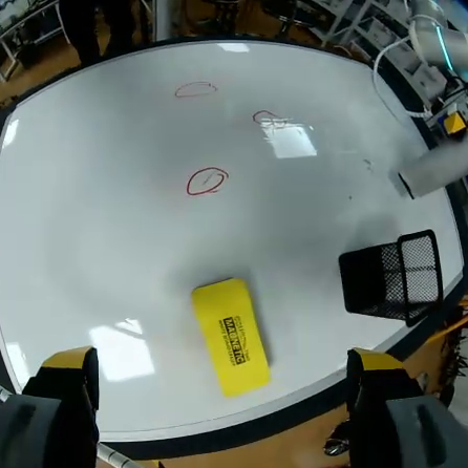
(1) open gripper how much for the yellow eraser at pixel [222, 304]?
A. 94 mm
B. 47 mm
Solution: B
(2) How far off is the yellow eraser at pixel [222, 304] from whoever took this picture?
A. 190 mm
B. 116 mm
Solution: A
